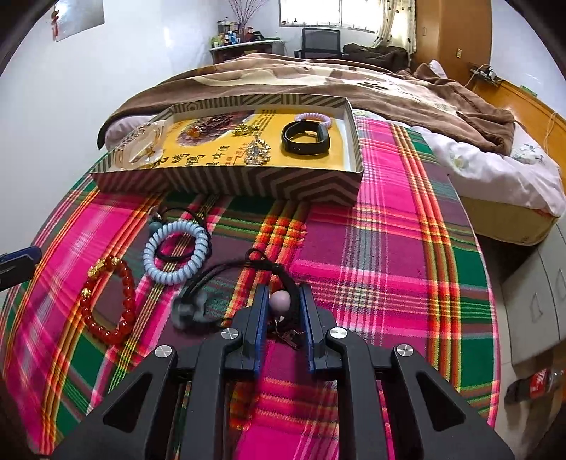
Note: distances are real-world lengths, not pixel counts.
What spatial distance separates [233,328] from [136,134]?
0.895ft

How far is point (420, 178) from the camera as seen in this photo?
0.202 m

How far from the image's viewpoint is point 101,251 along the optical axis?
158mm

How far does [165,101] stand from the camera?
546 millimetres

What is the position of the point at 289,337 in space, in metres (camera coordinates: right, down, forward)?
(0.004, 0.055, 0.112)

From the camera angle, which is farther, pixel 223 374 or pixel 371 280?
pixel 371 280

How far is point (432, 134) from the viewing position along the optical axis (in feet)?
1.328

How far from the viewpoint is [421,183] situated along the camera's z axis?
0.196 metres

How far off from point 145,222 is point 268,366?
0.540ft

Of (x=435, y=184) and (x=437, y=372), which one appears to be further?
(x=435, y=184)

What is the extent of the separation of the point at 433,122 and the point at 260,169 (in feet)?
2.197

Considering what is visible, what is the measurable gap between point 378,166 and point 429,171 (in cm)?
7.3

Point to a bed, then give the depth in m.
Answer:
[460, 166], 0.380 m

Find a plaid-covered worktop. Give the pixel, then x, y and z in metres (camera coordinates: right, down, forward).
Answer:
(389, 247), at (0.080, 0.008, 0.147)

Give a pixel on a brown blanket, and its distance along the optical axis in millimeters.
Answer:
[318, 81], 673 millimeters

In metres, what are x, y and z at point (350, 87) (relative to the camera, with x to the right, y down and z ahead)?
(0.246, -0.536, 0.618)

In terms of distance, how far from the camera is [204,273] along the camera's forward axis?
0.462 feet

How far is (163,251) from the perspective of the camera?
0.155 m

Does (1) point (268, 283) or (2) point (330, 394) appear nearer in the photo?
(2) point (330, 394)

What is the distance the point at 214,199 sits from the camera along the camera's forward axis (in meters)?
0.190
